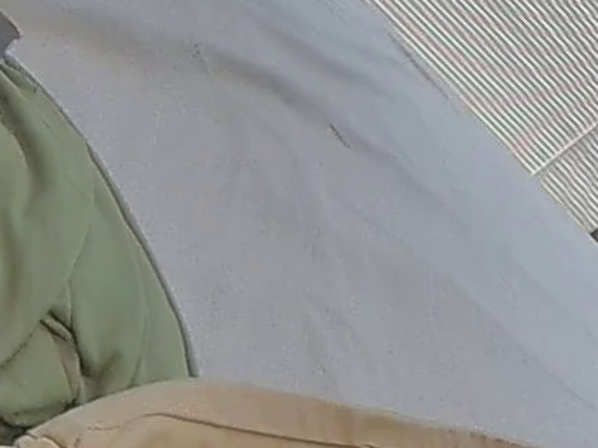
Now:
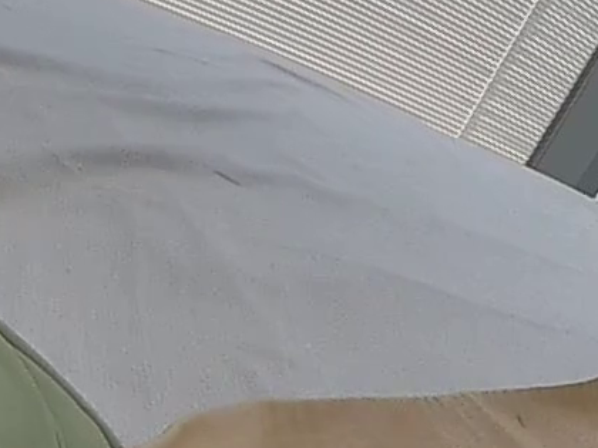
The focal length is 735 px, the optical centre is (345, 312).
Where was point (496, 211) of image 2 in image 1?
[556, 267]
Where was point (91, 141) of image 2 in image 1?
[226, 49]
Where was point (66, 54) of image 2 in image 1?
out of view
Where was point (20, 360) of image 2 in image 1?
[124, 229]
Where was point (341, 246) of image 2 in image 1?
[416, 244]
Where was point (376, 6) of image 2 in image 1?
[505, 33]
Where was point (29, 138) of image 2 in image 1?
[172, 21]
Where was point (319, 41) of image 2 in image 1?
[439, 45]
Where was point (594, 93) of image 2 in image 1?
out of view
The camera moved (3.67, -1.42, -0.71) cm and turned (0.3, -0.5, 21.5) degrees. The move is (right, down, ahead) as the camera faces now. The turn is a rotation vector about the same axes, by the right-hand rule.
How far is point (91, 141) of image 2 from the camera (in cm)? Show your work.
Match in image 1: (226, 49)
Lens distortion: too large to triangulate
Depth by eye ≈ 45.0 cm
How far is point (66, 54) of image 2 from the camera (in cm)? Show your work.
Match in image 1: out of view, so can't triangulate
Depth by eye ≈ 55.6 cm
